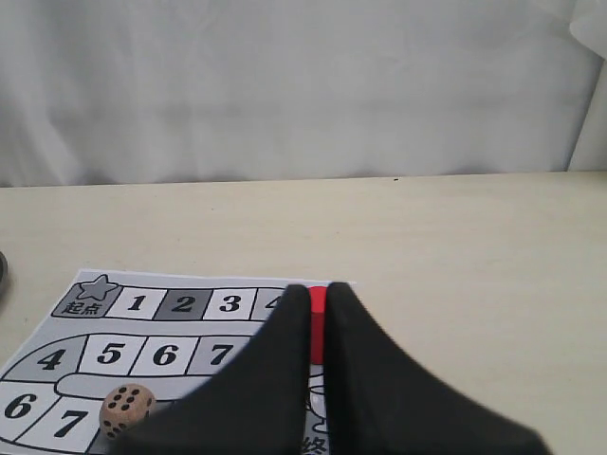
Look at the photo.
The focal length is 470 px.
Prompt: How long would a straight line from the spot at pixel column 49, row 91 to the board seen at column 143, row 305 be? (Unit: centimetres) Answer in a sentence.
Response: The straight-line distance between the spot at pixel column 49, row 91 and the board seen at column 143, row 305 is 38.4 centimeters.

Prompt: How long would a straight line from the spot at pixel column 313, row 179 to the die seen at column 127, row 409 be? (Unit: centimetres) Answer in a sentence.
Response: The straight-line distance between the spot at pixel column 313, row 179 and the die seen at column 127, row 409 is 45.8 centimeters.

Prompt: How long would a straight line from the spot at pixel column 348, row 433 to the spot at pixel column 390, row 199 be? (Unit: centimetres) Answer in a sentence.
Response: The straight-line distance between the spot at pixel column 348, row 433 and the spot at pixel column 390, row 199 is 59.1 centimeters.

